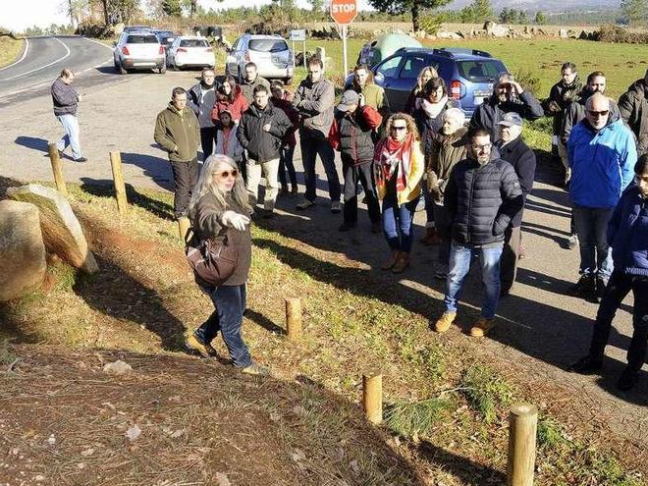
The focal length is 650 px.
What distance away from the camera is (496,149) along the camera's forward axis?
219 inches

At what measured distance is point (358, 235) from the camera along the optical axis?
27.0ft

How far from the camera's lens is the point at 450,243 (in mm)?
6005

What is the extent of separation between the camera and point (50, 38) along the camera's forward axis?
56208 millimetres

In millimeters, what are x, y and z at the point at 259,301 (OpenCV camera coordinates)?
(-651, 596, 6519)

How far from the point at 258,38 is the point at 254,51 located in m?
0.66

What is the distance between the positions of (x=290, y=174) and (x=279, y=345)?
14.4ft

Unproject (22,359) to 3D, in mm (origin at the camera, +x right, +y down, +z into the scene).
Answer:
(-1836, 710, 3899)

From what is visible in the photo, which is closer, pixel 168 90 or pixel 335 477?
pixel 335 477

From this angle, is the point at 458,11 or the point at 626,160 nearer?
the point at 626,160

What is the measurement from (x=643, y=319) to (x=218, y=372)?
296 cm

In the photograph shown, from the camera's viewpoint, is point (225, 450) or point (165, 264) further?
point (165, 264)

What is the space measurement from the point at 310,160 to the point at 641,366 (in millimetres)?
5135

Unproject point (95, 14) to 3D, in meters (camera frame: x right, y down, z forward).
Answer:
(-25.00, -25.05, 70.35)

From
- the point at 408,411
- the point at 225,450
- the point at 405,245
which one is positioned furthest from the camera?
the point at 405,245

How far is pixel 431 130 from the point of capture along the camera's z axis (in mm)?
7095

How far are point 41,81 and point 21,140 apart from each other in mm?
12615

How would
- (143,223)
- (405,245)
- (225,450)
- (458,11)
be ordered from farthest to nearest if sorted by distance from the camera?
(458,11) > (143,223) > (405,245) > (225,450)

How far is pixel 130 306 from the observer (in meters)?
6.44

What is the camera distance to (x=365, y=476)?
3605 mm

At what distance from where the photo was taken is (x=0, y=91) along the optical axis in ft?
72.8

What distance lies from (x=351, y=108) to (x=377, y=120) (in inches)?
13.2

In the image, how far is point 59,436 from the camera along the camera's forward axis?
317 cm
